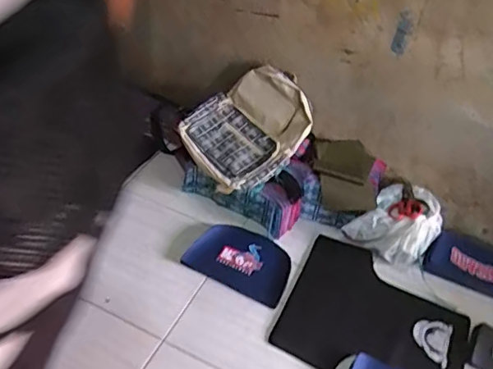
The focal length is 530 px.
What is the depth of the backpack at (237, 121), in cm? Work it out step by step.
Edge pixels: (197, 166), (304, 92)
Actual size: about 39.7 cm
Size in pixels = sqrt((304 - 197)^2 + (166 - 92)^2) = 130 px
Depth = focal length * actual size / size in pixels = 530 * 39.7 / 130 = 161.9 cm
